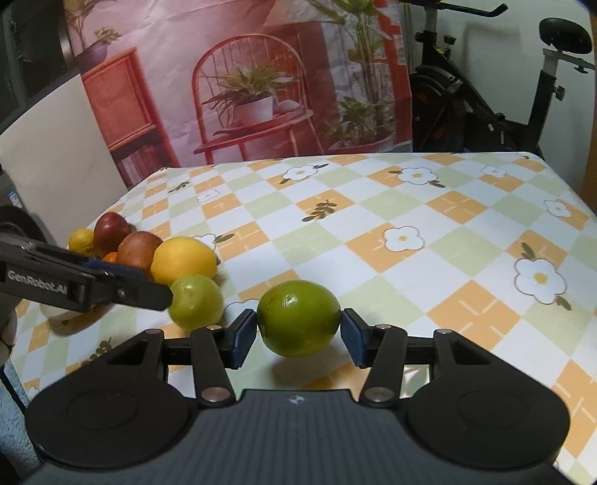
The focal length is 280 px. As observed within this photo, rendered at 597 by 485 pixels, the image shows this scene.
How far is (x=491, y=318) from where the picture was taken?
0.160 meters

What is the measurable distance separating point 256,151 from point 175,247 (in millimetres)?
803

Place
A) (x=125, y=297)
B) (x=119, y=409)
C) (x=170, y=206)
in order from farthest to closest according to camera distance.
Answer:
(x=170, y=206)
(x=125, y=297)
(x=119, y=409)

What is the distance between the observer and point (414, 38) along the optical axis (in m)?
0.938

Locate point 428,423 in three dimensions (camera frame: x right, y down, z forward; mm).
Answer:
(26, 36, 43)

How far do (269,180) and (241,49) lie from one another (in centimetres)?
64.7

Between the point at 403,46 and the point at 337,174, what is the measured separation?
101.1cm

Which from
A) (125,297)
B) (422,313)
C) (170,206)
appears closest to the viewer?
(125,297)

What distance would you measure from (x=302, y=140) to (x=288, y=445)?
3.469 ft

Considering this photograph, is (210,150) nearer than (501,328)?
No

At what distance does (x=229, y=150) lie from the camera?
921 mm

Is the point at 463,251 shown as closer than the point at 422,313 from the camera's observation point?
No

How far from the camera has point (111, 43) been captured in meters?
0.542

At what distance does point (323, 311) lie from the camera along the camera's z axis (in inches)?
5.05

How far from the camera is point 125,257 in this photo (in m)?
0.244

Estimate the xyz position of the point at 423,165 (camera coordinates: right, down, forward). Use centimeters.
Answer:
(18.4, -11.6, 36.4)

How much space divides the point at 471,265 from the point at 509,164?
261 millimetres

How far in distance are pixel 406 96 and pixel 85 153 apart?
1454 mm

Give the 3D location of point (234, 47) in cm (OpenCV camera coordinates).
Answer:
(-20.5, -64.8, 72.7)

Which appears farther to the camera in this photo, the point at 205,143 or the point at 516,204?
the point at 205,143

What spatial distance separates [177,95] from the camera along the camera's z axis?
0.742 m

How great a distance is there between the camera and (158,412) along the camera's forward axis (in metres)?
0.045

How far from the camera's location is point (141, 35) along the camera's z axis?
0.575 meters
